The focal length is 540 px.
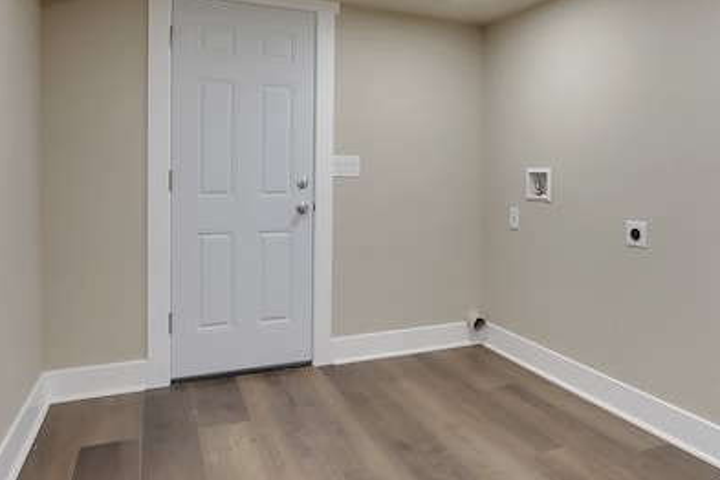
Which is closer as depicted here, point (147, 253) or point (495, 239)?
point (147, 253)

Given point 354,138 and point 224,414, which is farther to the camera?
point 354,138

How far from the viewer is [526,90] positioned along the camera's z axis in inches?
125

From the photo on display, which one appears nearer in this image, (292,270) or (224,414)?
(224,414)

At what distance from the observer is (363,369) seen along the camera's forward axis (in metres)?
3.30

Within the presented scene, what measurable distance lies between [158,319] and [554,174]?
7.54 ft

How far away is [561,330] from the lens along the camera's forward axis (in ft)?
9.89

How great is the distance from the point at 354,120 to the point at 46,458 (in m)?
2.20

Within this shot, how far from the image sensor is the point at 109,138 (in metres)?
2.84

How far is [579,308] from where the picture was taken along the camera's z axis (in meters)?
2.87

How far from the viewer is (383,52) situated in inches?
130

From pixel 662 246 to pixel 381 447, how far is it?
4.97 feet

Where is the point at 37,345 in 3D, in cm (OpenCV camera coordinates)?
(-150, 48, 276)

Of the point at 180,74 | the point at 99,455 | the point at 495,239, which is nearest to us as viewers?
the point at 99,455

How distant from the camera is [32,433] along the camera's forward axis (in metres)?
2.54

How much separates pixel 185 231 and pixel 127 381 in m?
0.82

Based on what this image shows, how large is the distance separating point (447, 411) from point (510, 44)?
2.22 meters

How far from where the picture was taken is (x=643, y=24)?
7.71 feet

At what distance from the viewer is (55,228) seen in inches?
111

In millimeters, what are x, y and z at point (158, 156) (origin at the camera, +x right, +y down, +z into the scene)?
(-1048, -449, 2917)

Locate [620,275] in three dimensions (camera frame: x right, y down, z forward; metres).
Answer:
(1.28, 0.17, 2.59)

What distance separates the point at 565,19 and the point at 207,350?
2.70 m

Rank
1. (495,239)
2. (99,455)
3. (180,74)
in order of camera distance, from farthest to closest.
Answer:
1. (495,239)
2. (180,74)
3. (99,455)
